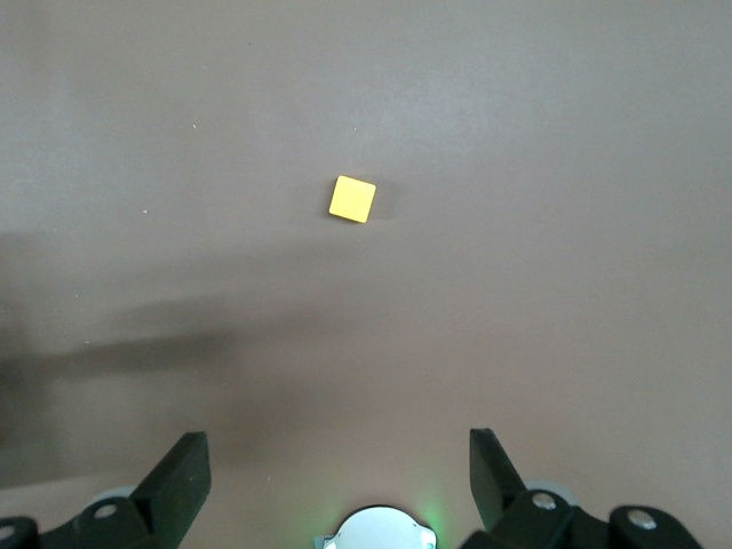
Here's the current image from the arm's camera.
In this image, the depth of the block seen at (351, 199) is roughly 587 mm.
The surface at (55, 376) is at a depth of 669 mm.
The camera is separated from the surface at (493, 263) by 645 mm.
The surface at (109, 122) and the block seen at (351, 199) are 342 mm apart.
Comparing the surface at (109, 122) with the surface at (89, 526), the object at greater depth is the surface at (109, 122).
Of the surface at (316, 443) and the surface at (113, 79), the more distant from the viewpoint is the surface at (316, 443).
